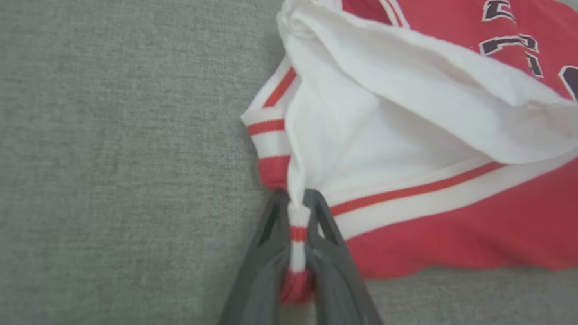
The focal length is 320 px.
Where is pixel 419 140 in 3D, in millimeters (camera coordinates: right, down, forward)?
(51, -8, 123)

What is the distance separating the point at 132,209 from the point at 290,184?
48mm

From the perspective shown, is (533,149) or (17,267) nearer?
(17,267)

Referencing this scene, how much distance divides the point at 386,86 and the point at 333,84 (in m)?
0.021

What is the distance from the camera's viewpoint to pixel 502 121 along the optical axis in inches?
4.95

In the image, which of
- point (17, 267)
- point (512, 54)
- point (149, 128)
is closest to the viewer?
point (17, 267)

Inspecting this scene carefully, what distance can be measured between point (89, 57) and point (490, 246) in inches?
6.58

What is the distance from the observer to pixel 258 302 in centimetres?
6.2

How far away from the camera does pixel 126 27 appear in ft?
0.401

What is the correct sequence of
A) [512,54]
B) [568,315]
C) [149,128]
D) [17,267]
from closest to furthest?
[17,267], [149,128], [568,315], [512,54]

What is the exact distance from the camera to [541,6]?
0.857ft

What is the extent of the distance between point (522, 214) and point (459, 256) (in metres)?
0.039

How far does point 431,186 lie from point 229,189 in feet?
0.249

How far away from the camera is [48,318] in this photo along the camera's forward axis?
7.3cm

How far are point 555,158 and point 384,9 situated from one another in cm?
10.5

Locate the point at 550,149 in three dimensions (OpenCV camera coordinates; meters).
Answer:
(0.109, -0.006, 0.128)

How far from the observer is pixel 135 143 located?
100mm

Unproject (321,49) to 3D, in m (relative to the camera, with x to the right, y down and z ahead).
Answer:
(0.013, -0.045, 0.128)

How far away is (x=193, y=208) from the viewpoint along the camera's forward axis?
3.78 inches

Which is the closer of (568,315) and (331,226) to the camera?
(331,226)

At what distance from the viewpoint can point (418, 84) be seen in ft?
0.407

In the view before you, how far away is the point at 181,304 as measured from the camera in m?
0.083
